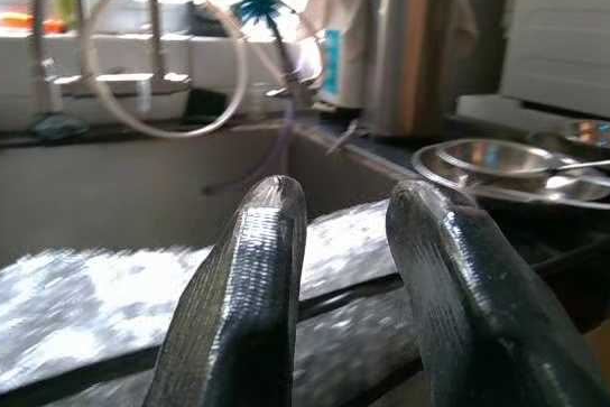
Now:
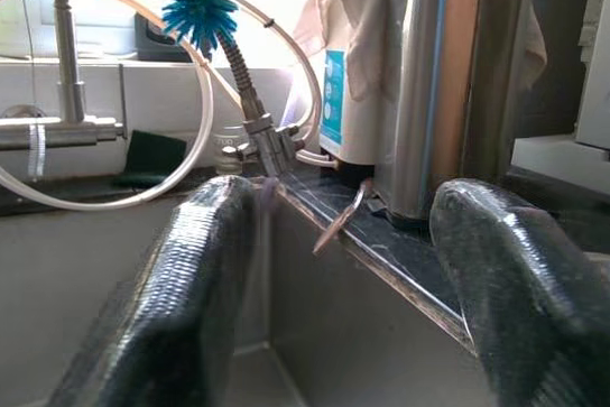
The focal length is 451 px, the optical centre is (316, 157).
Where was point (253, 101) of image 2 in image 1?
[287, 61]
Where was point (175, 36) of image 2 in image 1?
[239, 21]
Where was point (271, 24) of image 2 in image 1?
[294, 11]
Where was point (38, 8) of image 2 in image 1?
[134, 0]
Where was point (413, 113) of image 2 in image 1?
[386, 71]
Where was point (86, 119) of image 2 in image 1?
[165, 77]
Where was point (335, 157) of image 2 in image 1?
[333, 104]
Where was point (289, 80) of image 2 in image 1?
[300, 49]
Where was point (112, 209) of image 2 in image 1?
[187, 137]
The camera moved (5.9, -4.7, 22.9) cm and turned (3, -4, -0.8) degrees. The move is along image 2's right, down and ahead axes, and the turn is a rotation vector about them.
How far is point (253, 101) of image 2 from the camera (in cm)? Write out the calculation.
In image 1: (287, 61)
Lens distortion: small
Without the rotation = (287, 61) rotated by (-3, 4, 0.8) degrees = (320, 85)
Parallax in x = 320 - 253 = 67 px
Pixels from centre = 320 - 316 = 4 px
Depth = (focal length * move right - pixels from centre * move ahead) / parallax = (451 * 5.9 - 4 * 22.9) / 67 = (2660.9 - 91.6) / 67 = 2569.3 / 67 = 38.3 cm
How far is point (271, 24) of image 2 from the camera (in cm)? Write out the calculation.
In image 1: (294, 11)
Lens distortion: small
Without the rotation = (294, 11) rotated by (-3, 4, 0.8) degrees = (327, 37)
Parallax in x = 327 - 271 = 56 px
Pixels from centre = 327 - 316 = 11 px
Depth = (focal length * move right - pixels from centre * move ahead) / parallax = (451 * 5.9 - 11 * 22.9) / 56 = (2660.9 - 251.9) / 56 = 2409 / 56 = 43.0 cm
